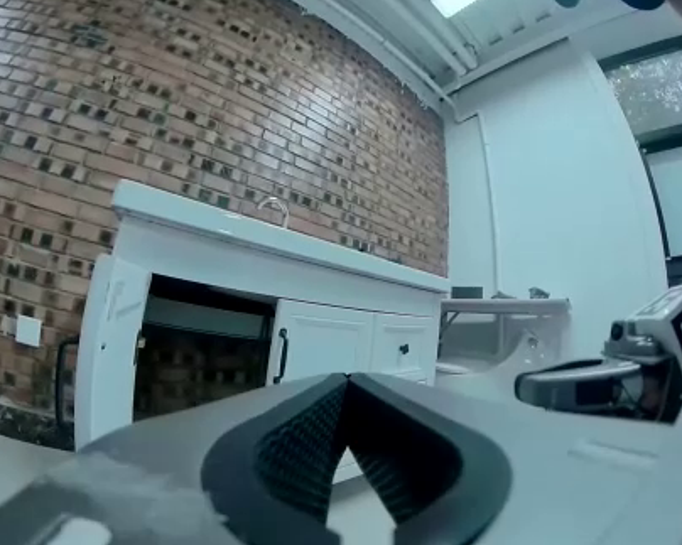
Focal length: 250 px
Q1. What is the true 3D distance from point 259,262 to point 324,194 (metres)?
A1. 0.738 m.

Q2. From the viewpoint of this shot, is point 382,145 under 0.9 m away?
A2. No.

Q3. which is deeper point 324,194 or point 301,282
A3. Point 324,194.

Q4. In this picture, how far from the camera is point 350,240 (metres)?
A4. 1.270 m.

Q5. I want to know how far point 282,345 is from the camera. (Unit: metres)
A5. 0.561 m.

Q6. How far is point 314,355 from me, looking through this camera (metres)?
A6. 0.616 m.

